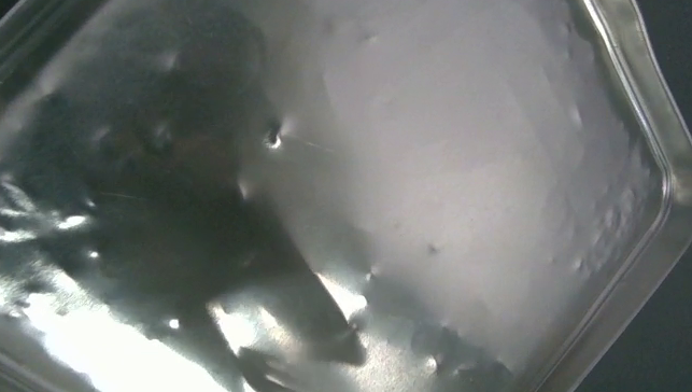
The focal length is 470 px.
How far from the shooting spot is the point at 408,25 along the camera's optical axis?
0.409ft

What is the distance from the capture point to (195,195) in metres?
0.111

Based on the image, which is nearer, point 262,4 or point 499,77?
point 262,4

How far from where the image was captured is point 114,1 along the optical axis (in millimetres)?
102

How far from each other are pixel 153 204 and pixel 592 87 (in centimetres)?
13.6

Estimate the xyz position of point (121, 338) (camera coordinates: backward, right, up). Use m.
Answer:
(-0.110, -0.054, -0.034)

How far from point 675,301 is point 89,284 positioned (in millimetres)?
209

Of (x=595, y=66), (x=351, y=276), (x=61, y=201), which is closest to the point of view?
(x=61, y=201)

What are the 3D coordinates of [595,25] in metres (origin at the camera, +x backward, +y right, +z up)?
(-0.148, 0.078, 0.053)

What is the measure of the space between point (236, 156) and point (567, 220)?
109 mm

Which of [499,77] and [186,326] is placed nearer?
[186,326]

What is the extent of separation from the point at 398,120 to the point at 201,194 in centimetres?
5.5

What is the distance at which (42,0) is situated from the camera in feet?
0.318

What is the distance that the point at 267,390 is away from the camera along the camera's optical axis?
0.125 m

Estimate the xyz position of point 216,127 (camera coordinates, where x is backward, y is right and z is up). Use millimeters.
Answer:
(-112, -31, 16)

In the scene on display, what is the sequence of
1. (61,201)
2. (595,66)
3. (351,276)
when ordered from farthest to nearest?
(595,66), (351,276), (61,201)

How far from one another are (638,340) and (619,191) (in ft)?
0.215

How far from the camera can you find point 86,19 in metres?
0.100

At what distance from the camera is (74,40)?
0.327 ft

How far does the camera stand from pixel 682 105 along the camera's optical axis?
0.172m

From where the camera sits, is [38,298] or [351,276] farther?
[351,276]

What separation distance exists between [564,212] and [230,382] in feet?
0.379

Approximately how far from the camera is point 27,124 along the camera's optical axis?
0.322 ft
